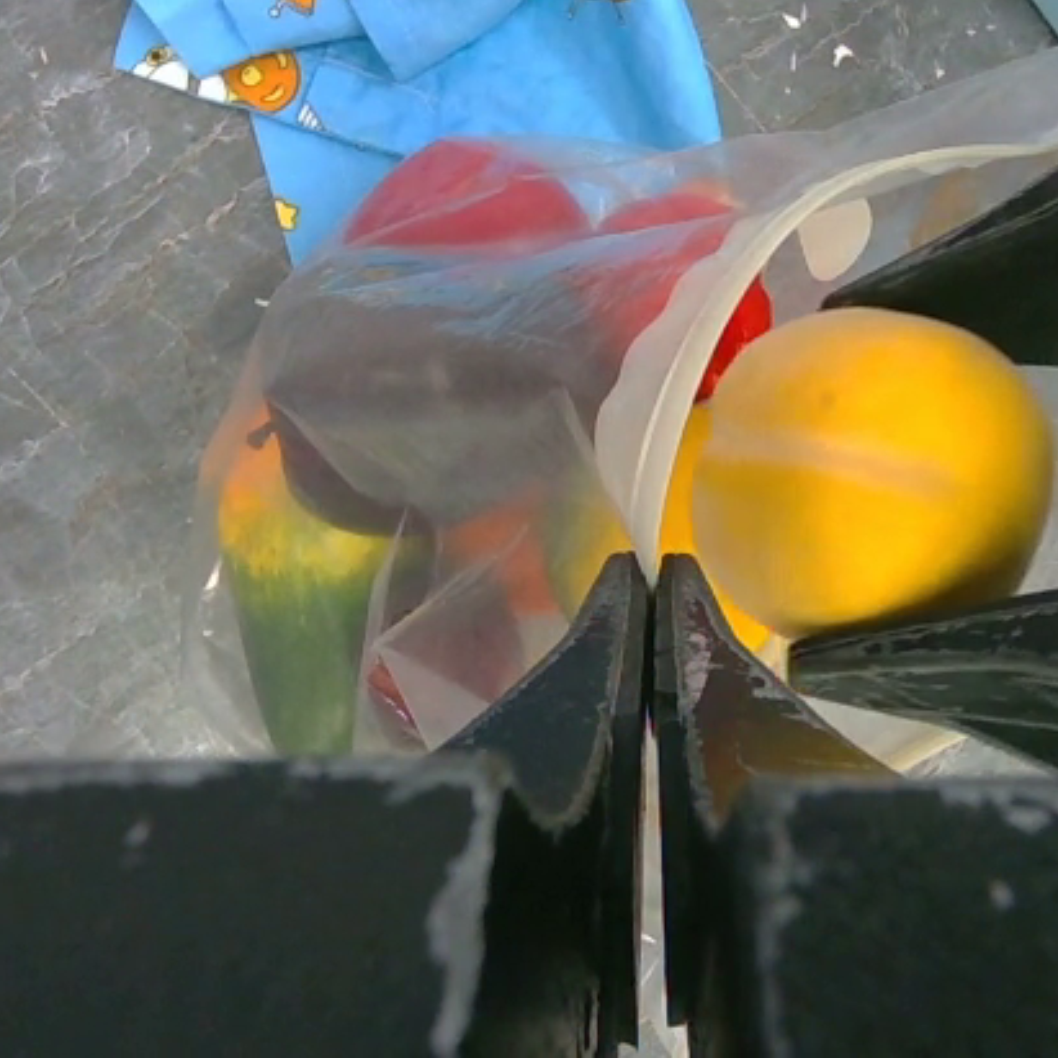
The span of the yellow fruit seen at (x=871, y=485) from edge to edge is 5.8 centimeters.
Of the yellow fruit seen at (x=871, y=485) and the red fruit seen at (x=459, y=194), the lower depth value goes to the yellow fruit.
